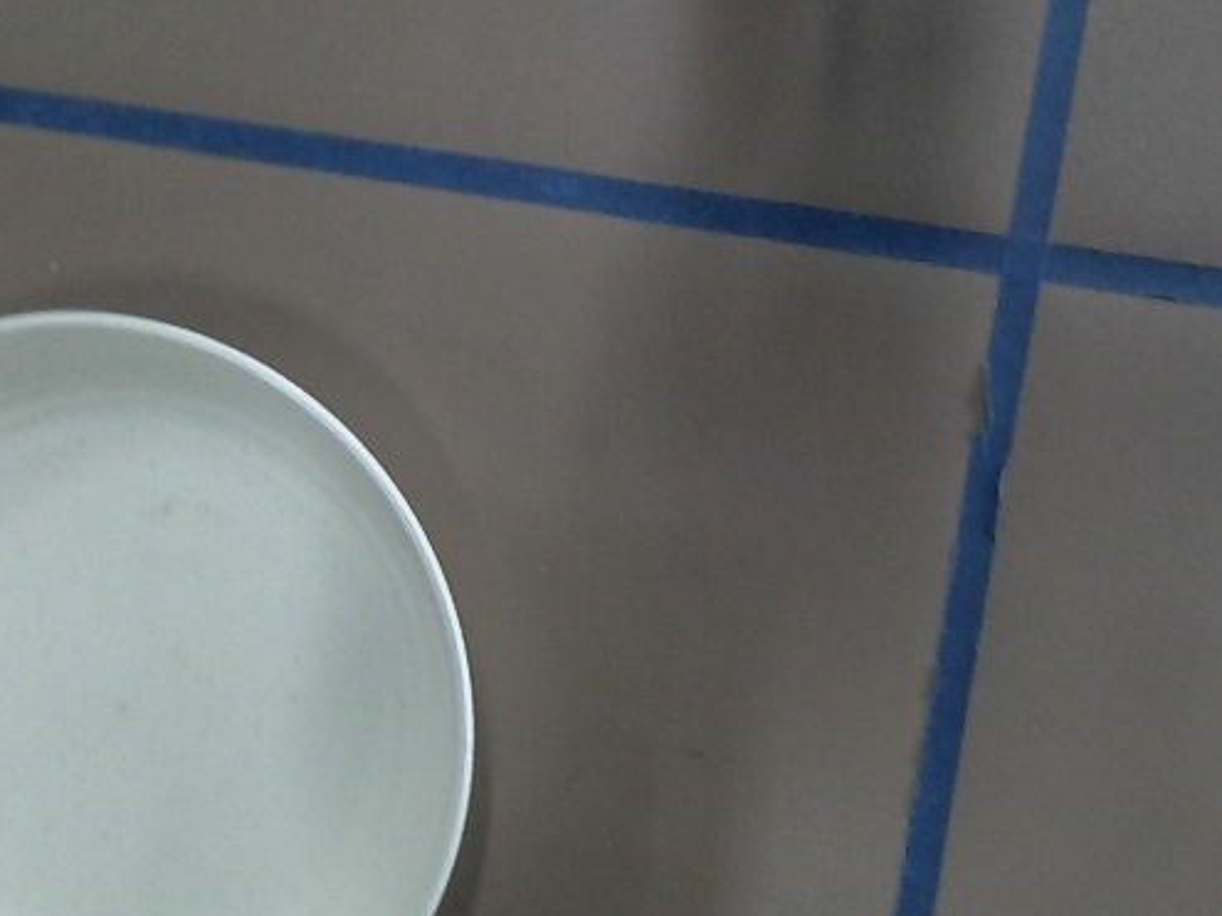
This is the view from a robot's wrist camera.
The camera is thirty centimetres above the work surface.
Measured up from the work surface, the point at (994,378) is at zero centimetres.
